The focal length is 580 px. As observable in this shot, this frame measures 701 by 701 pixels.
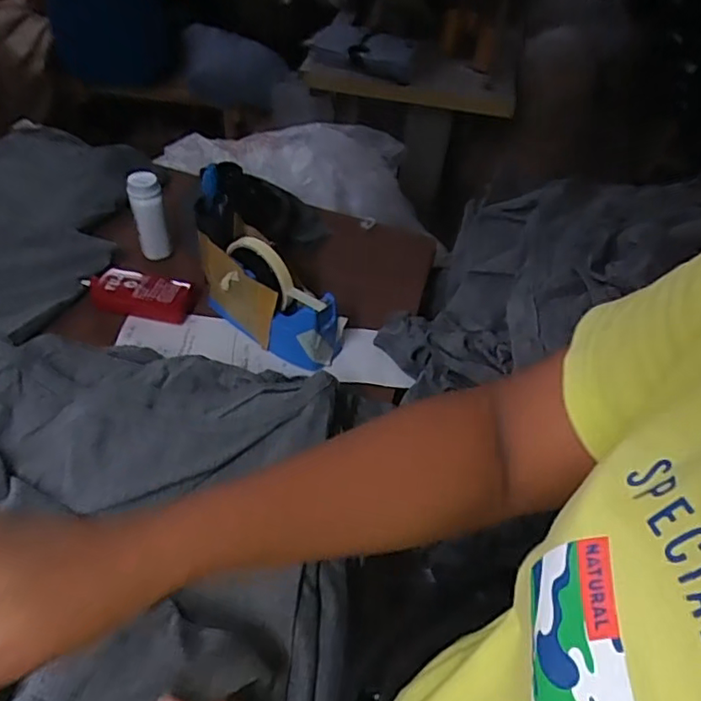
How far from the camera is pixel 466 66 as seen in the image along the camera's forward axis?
125.4 cm

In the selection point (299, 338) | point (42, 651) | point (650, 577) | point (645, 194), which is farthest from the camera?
point (645, 194)

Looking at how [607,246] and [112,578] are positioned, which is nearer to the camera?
[112,578]

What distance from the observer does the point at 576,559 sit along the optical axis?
0.648 ft

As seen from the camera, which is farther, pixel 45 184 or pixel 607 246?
pixel 45 184

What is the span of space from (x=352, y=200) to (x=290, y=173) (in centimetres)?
11.0

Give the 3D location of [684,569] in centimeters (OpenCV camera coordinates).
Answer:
(10.0, 6.6, 17.4)

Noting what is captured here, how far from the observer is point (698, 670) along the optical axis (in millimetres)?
156

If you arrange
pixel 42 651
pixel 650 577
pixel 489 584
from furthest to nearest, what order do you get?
pixel 489 584
pixel 42 651
pixel 650 577

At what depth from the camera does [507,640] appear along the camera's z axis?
0.26 meters

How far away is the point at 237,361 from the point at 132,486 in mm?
212

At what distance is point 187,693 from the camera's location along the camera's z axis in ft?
1.06

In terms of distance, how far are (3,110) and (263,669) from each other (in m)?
1.93

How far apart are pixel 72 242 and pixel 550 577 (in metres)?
0.63

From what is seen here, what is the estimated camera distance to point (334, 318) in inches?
23.57

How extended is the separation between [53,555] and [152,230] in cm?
51.7

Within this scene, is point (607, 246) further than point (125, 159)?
No

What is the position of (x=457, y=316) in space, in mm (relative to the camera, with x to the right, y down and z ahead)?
(105, -33, 567)

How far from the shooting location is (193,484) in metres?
0.44

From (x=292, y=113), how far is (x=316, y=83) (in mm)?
117

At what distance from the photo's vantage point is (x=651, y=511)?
189 millimetres

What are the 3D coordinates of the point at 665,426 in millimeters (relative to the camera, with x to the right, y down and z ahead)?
(111, 27, 205)

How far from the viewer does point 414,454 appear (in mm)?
317
